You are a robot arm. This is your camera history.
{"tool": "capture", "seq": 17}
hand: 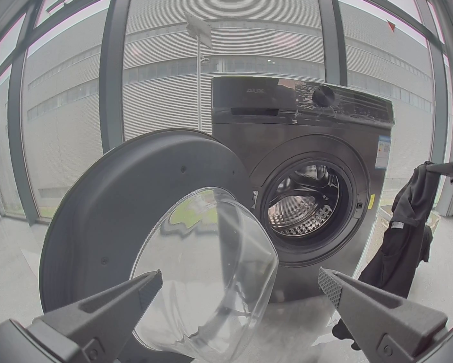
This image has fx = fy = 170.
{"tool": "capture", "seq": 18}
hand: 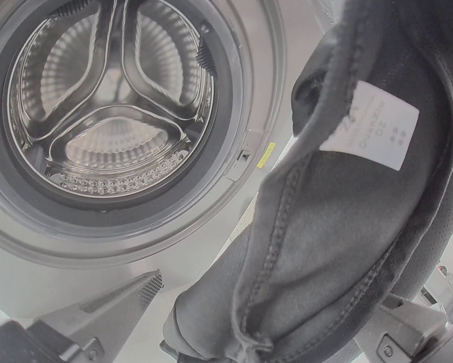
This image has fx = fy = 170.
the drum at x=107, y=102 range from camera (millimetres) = 328
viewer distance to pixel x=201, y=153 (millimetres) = 282
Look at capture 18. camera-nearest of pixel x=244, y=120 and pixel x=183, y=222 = pixel x=244, y=120
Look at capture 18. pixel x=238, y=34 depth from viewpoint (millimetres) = 153
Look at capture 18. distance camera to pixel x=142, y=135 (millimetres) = 448
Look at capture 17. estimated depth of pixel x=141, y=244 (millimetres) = 157
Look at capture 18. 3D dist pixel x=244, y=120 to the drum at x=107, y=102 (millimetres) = 335
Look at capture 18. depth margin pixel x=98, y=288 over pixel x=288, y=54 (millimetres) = 47
